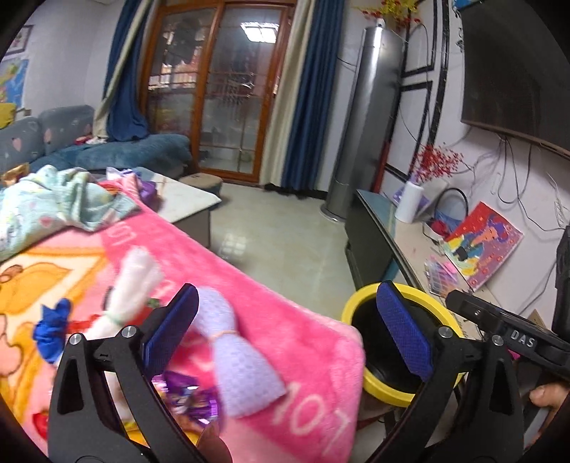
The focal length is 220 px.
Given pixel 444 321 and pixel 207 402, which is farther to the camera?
pixel 444 321

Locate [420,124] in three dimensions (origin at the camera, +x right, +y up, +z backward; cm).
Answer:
(97.6, 74.2, -123.1)

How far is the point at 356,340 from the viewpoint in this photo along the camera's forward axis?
24.5 cm

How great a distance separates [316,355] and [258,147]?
89.24 inches

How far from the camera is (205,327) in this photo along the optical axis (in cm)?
19.2

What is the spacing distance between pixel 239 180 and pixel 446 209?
1.980 metres

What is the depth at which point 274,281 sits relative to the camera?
1.128 metres

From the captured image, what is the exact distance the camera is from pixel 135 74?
159.6cm

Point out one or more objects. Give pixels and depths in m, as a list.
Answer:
- pink blanket (296, 353): 0.216 m
- lilac cloth roll (239, 360): 0.166 m
- yellow-rimmed black bin (392, 395): 0.204 m
- shiny purple wrapper (189, 395): 0.130 m

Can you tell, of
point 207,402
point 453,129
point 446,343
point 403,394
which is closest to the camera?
point 446,343

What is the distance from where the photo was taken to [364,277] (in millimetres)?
1015

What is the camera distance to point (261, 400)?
0.143 meters

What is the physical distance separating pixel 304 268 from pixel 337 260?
26.1 centimetres

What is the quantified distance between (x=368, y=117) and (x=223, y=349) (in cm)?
181.0

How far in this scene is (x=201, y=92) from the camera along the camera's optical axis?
194.2 cm

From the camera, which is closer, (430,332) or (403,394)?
(430,332)

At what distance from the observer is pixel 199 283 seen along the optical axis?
0.284 meters

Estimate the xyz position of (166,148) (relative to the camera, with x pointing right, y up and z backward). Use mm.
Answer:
(-1053, 703, -1675)
